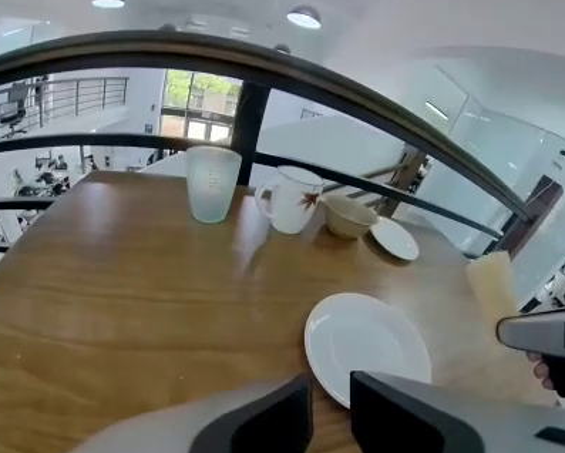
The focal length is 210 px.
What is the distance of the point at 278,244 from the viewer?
0.335m

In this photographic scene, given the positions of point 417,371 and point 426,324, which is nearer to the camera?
point 417,371

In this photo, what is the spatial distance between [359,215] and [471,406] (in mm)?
414

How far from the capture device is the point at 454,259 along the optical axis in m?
0.477

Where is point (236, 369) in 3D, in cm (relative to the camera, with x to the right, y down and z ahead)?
(-4.4, 12.0, 16.0)

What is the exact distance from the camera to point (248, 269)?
0.890 ft

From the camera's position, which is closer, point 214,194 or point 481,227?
point 214,194

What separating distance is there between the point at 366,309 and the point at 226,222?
24.9cm

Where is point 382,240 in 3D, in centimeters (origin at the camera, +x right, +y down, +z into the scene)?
(21.1, 2.3, 42.8)

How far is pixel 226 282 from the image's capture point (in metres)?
0.246

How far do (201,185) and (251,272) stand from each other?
0.141m

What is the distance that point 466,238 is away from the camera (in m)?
2.682

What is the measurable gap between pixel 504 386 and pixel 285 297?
1.197 ft

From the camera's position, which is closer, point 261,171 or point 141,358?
point 141,358

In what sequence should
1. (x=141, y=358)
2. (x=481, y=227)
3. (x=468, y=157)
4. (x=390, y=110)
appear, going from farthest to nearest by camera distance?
1. (x=481, y=227)
2. (x=468, y=157)
3. (x=390, y=110)
4. (x=141, y=358)

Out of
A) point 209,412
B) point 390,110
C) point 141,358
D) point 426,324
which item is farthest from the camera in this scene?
point 390,110

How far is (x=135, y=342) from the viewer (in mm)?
161

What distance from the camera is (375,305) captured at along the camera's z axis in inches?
9.66

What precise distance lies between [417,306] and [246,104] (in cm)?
52.5

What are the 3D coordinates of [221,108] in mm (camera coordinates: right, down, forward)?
(-1167, -2190, 3967)

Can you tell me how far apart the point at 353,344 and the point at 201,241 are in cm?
23.9

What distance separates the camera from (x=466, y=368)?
7.22 inches

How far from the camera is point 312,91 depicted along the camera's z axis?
45.8cm
